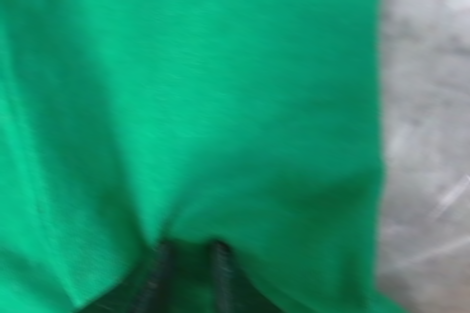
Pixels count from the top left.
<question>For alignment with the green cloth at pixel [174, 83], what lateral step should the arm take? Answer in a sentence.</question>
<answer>To line the gripper up with the green cloth at pixel [174, 83], it needs to move 4 millimetres left.</answer>
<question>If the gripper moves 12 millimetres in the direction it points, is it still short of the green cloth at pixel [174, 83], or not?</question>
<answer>yes</answer>
